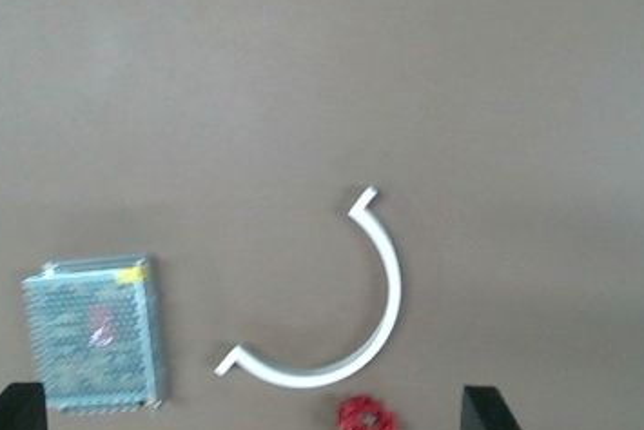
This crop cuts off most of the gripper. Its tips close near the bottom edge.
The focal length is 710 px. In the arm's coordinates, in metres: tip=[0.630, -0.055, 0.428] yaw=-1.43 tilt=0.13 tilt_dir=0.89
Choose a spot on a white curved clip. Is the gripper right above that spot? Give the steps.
White curved clip: pixel (314, 378)
Where the gripper would land: (333, 235)
Offset right in the image ≈ -0.017 m
Offset up in the image ≈ -0.117 m
Image right, in the arm's axes = (cos(yaw), sin(yaw)) = (cos(-1.43), sin(-1.43)) = (0.140, -0.990)
Image up, in the arm's axes = (-sin(yaw), cos(yaw)) = (0.990, 0.140)
Move = offset right · image right + offset up · image up = -0.017 · (0.140, -0.990) + (-0.117) · (0.990, 0.140) = (-0.118, 0.000) m
Goal = tip + move = (0.630, -0.055) + (-0.118, 0.000) = (0.512, -0.055) m
Length of the move = √((-0.118)² + 0.000²) = 0.118 m
Lined up (within 0.02 m)? 0.118 ≥ 0.02, so no
